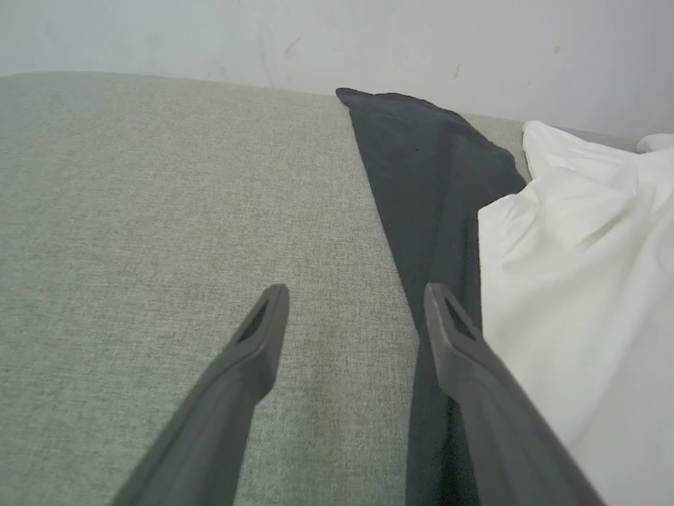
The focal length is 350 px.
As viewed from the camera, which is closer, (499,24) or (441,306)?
(441,306)

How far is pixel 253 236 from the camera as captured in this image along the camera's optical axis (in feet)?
0.62

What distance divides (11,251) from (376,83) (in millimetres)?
451

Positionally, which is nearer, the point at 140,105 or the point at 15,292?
the point at 15,292

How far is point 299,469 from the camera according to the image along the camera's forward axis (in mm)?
125

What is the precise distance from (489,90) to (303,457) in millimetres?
529

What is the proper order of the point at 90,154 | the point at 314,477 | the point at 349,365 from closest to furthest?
the point at 314,477 → the point at 349,365 → the point at 90,154

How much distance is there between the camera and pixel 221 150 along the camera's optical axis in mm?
249

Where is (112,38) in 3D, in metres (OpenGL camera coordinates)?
(-0.302, 0.289, -0.474)

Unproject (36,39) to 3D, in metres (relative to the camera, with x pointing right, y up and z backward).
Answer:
(-0.412, 0.293, -0.479)

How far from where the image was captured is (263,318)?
0.302 feet

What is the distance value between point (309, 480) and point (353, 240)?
11.1cm

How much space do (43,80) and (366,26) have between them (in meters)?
0.36

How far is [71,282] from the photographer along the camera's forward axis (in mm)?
170

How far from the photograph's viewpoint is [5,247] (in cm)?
18.3

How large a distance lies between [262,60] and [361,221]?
0.39 m

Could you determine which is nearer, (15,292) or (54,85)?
(15,292)

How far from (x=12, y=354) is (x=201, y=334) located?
0.245ft

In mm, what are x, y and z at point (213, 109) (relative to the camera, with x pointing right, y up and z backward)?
(-104, 121, -299)

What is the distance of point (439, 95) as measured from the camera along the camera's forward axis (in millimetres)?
497

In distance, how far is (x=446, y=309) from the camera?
0.09m

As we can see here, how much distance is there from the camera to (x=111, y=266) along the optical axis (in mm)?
176

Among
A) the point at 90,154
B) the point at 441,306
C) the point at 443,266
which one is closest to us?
the point at 441,306
